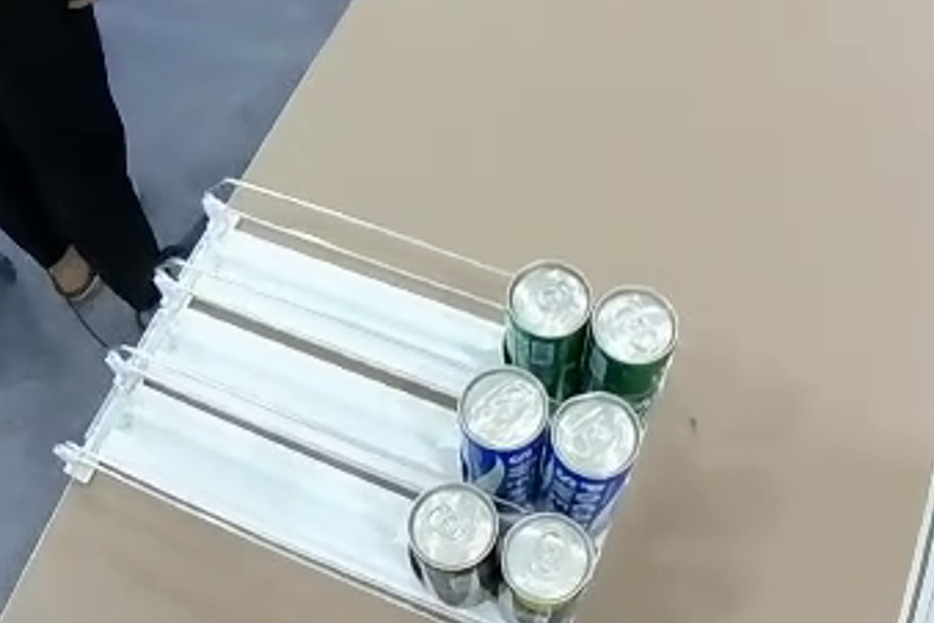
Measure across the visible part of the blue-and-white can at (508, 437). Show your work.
Physical size ≈ 4.7 cm
Edges: (461, 432), (544, 441)
Size in the image = √((544 − 461)² + (441 − 432)²) = 83 px
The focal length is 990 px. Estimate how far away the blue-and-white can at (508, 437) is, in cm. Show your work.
Depth = focal length × physical size / size in the image = 990 × 4.7 / 83 = 56.1 cm
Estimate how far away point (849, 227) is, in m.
0.767
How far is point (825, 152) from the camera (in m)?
0.797
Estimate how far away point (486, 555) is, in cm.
54.9
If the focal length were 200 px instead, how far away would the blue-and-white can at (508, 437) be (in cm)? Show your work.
Depth = focal length × physical size / size in the image = 200 × 4.7 / 83 = 11.3 cm
